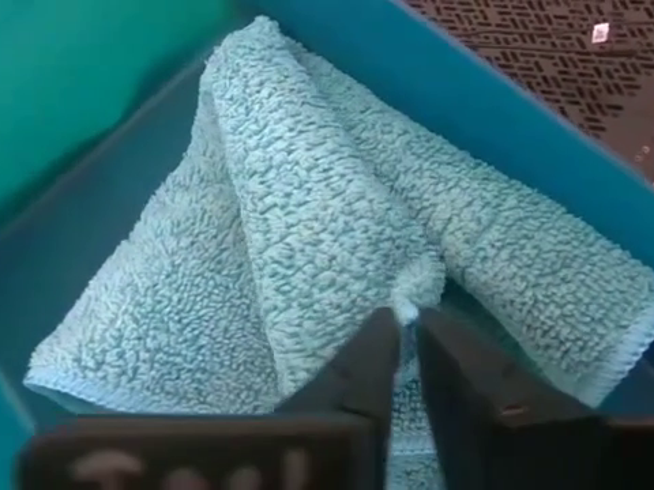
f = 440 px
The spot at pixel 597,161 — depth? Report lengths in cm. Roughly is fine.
Maybe 9 centimeters.
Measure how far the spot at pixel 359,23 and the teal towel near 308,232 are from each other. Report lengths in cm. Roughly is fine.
Approximately 6 centimeters.
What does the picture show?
A pale teal, fluffy towel lies loosely folded in a blue container, with dark gripper parts blurred in the foreground.
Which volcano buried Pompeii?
Mount Vesuvius buried Pompeii in AD 79.
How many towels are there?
One towel
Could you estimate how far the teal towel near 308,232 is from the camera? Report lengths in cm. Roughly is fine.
I'd estimate 12 centimeters.
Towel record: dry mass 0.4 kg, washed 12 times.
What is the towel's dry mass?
0.4 kg
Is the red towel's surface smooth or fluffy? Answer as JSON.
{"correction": "the towel is pale teal, not red", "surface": "fluffy"}
